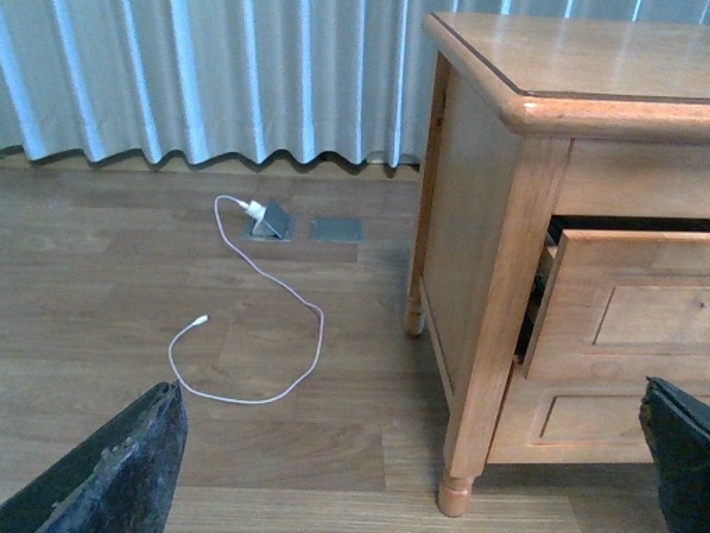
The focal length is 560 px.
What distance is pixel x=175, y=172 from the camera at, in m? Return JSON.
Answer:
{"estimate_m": 1.57}
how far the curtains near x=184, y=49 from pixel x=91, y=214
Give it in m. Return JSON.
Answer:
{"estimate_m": 0.47}
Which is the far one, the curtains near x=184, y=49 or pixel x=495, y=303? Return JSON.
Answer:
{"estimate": "curtains near x=184, y=49"}
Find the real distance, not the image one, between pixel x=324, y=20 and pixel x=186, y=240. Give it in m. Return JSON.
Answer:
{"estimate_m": 0.65}
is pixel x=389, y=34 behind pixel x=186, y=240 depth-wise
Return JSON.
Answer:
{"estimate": true}
